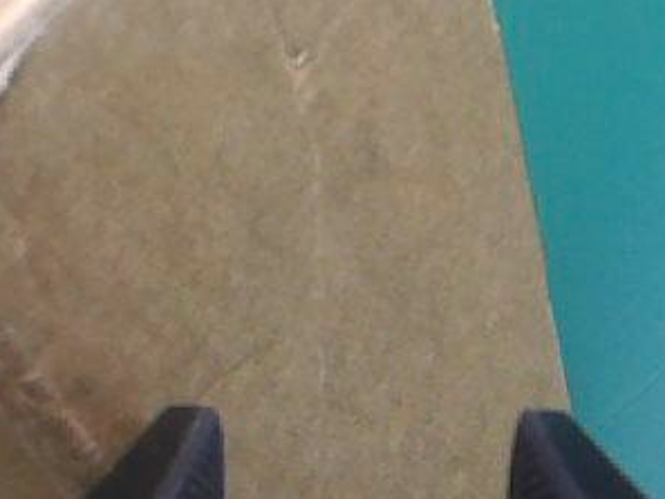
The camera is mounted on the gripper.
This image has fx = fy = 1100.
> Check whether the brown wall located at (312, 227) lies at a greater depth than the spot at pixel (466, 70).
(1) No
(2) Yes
(1) No
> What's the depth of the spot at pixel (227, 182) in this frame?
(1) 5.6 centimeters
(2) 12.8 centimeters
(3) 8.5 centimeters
(2) 12.8 centimeters
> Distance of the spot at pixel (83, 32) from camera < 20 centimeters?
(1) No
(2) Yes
(2) Yes
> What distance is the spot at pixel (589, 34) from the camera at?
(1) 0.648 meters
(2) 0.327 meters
(2) 0.327 meters
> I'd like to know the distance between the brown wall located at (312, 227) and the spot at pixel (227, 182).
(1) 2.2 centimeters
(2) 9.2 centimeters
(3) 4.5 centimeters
(1) 2.2 centimeters
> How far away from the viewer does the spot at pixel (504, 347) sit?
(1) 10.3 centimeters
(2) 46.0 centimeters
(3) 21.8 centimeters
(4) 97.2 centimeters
(3) 21.8 centimeters
